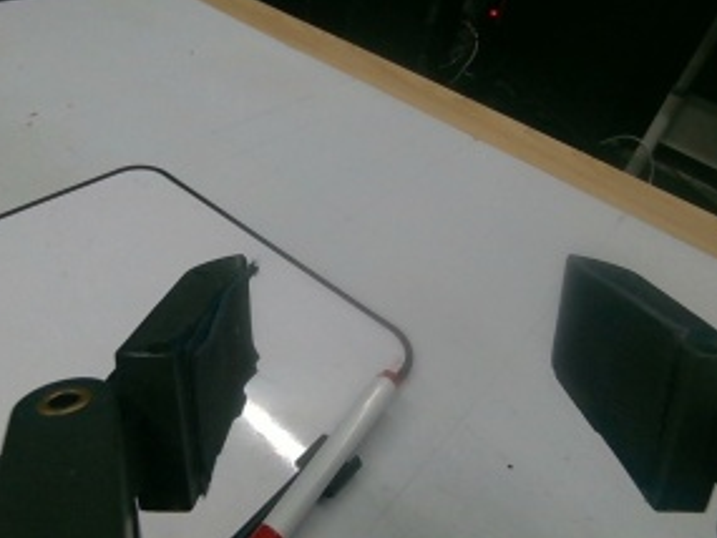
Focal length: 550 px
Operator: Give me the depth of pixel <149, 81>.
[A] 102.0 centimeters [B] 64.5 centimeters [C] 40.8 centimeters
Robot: [C] 40.8 centimeters
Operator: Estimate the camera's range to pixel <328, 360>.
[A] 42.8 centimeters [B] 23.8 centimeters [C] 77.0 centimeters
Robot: [B] 23.8 centimeters
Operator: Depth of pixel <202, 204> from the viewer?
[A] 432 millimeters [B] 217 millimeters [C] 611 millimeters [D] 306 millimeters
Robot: [D] 306 millimeters
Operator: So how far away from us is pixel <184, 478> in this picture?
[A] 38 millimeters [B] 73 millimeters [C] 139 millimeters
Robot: [B] 73 millimeters
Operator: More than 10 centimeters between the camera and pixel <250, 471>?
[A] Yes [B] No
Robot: [A] Yes
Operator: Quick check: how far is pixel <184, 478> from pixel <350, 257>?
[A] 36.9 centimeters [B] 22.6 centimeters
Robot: [B] 22.6 centimeters
